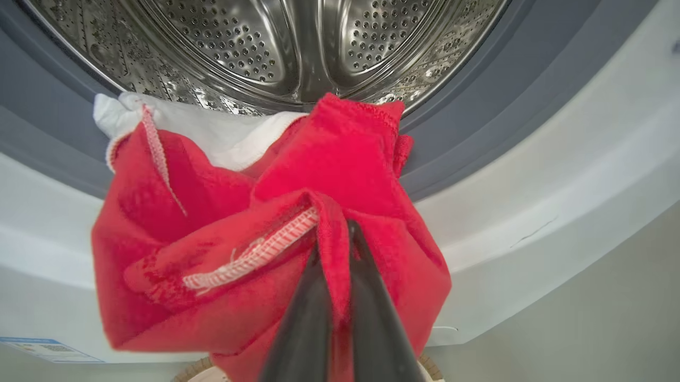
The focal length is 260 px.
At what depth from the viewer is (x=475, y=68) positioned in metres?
0.158

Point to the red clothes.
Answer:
[319,174]

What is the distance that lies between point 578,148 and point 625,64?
0.051 metres

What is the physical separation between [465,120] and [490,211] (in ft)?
0.261

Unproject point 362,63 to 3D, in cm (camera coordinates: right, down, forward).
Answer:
(4.1, -21.1, 44.9)

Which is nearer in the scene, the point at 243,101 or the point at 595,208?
the point at 595,208

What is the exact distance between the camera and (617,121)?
0.139 metres

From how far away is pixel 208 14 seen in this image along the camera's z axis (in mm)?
380

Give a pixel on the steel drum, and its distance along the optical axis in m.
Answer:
[287,47], 0.420 m

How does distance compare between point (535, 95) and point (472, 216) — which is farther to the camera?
point (472, 216)

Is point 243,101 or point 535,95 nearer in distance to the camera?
point 535,95

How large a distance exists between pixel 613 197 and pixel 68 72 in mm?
357

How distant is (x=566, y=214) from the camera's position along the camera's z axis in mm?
174

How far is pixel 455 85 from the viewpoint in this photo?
0.168 m

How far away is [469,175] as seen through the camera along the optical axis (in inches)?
6.46

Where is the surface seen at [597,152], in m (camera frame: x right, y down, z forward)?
(0.159, -0.020, 0.152)

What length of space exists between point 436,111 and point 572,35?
0.078 meters

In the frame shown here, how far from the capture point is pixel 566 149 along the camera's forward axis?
15.3 centimetres

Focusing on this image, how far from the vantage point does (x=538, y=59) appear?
120mm
